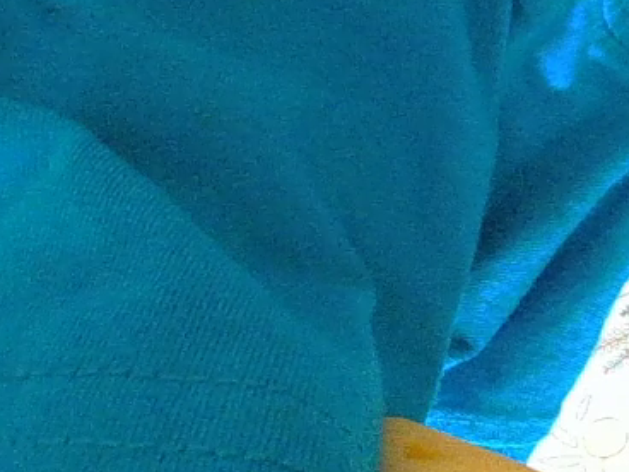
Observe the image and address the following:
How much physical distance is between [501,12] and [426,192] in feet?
0.136

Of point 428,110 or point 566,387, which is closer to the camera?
point 428,110

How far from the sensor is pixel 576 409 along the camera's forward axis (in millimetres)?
153

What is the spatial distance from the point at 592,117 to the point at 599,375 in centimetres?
6.0

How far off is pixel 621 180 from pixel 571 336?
3.6 cm

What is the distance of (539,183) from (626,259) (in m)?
0.027

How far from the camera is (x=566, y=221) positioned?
138mm

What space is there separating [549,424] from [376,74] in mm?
87

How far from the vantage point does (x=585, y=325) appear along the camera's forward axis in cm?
14.3

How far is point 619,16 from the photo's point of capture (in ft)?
0.446

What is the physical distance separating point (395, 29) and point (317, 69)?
0.018 meters

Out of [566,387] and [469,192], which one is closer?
[469,192]

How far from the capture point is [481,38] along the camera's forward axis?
0.131 metres

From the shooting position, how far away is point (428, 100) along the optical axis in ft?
0.415

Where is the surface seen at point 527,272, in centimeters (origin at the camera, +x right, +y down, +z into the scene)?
(4.5, 0.8, 13.9)

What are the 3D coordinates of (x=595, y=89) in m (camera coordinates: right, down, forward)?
(0.061, -0.031, 0.138)

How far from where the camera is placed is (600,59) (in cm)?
13.7

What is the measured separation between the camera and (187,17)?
0.415 ft

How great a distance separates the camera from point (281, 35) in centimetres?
12.8

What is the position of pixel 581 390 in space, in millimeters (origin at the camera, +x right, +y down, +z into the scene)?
(62, 36, 153)
